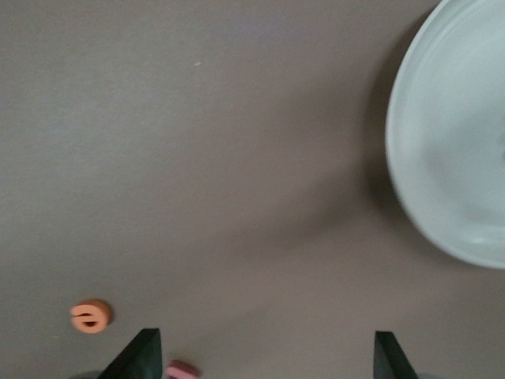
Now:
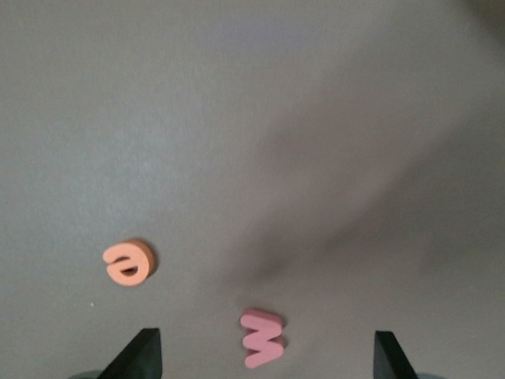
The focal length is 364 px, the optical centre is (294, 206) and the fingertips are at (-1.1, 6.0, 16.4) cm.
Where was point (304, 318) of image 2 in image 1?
[216, 372]
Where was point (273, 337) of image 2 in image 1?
out of view
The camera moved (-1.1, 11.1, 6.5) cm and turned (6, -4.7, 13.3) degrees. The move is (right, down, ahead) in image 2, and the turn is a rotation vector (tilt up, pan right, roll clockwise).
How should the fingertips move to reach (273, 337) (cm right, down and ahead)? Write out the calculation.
Same point in image 1: out of view, so can't triangulate
Depth ≈ 22.2 cm
Right of the camera = (x − centre x) × depth / focal length = (273 − 294) × 22.2 / 364 = -1.3 cm
Down from the camera = (y − centre y) × depth / focal length = (337 − 206) × 22.2 / 364 = 8.0 cm
Offset = (right, down, depth) − fingertips = (-1.3, 8.0, 22.2) − (-1.1, 6.0, 16.4) = (-0.2, 2.0, 5.8) cm
Between the fingers? no
